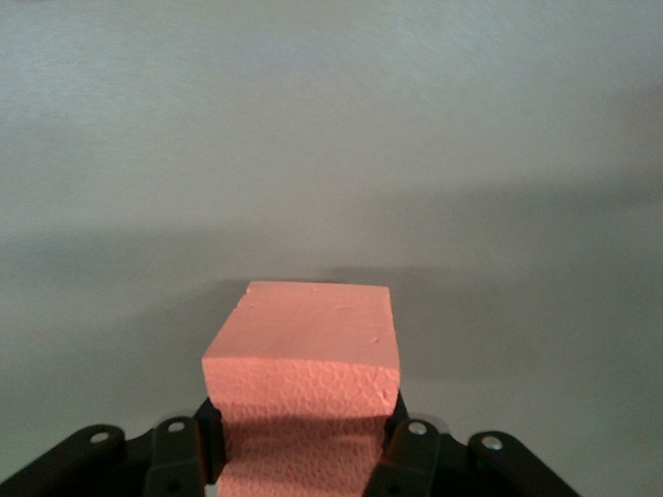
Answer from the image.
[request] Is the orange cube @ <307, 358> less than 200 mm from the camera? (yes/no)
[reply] Yes
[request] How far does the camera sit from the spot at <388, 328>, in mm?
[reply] 139 mm
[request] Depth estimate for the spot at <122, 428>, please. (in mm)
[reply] 243 mm
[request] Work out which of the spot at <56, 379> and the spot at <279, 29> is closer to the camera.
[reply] The spot at <279, 29>
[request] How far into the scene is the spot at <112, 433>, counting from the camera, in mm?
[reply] 109 mm
